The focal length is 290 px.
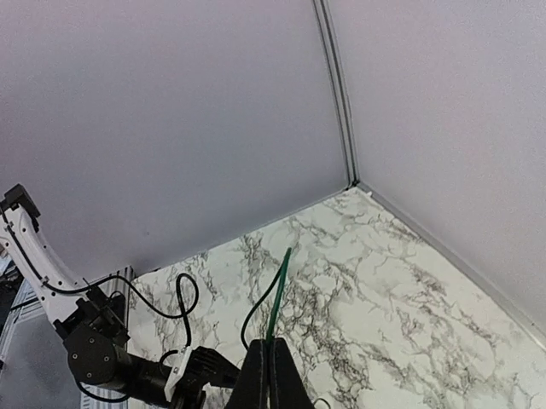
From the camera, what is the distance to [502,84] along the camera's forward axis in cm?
29.8

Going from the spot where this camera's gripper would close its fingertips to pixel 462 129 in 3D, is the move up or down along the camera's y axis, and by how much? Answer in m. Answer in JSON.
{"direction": "up", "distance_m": 0.174}

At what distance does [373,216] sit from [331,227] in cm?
11.1

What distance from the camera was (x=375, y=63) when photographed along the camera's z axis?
22.27 inches

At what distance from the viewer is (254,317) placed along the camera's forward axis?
556 millimetres

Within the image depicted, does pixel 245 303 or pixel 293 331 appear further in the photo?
pixel 245 303

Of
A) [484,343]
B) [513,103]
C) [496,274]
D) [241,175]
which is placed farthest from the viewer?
[241,175]

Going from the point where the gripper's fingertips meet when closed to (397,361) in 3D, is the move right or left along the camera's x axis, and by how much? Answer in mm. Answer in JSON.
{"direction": "right", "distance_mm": 210}

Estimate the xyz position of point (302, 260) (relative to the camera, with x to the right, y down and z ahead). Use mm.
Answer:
(82, 131, 653)

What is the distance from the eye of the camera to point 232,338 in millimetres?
524

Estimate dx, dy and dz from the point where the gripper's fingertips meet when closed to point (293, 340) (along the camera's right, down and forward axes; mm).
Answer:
(49, 197, 395)

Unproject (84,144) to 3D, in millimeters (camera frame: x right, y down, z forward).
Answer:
(-439, -140, 613)

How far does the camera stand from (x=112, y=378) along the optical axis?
0.743ft

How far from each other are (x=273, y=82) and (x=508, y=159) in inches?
21.92

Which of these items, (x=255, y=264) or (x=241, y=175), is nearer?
(x=255, y=264)

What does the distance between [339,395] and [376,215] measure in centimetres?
45.8

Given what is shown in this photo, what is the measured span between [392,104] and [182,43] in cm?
48.8

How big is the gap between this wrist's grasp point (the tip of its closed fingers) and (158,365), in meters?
0.291

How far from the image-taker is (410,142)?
0.570 m

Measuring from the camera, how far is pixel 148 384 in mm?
279

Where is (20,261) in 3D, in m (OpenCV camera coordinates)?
(-0.336, 0.081, 0.299)

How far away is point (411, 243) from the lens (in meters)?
0.598

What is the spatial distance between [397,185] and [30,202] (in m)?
0.767

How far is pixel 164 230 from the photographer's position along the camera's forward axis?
78.7 cm

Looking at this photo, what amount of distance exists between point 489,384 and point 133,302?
773 millimetres

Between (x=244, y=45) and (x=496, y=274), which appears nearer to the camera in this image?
(x=496, y=274)

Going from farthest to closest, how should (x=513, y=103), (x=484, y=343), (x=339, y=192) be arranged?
(x=339, y=192) > (x=484, y=343) > (x=513, y=103)
